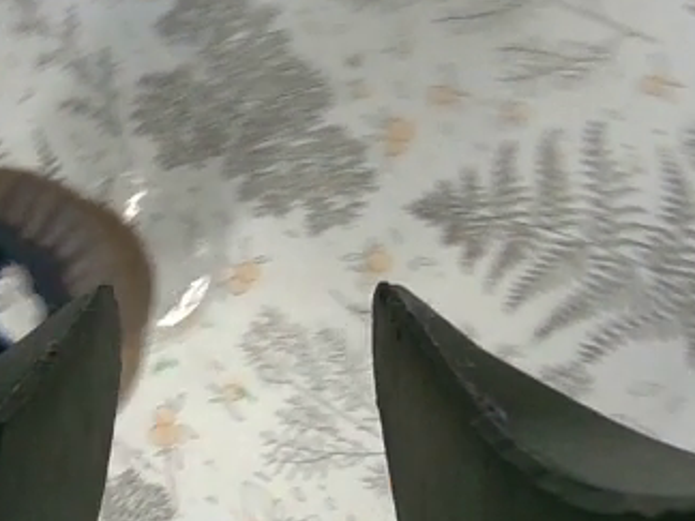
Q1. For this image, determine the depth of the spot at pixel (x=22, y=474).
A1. 83mm.

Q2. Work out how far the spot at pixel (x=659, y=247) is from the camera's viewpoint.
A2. That's 379mm.

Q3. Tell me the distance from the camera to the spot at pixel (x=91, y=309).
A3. Close to 126mm.

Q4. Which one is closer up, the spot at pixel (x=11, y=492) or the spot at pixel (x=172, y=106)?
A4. It's the spot at pixel (x=11, y=492).

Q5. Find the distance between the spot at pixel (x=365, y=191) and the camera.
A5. Around 385mm.

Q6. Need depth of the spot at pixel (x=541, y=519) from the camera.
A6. I'd estimate 65mm.

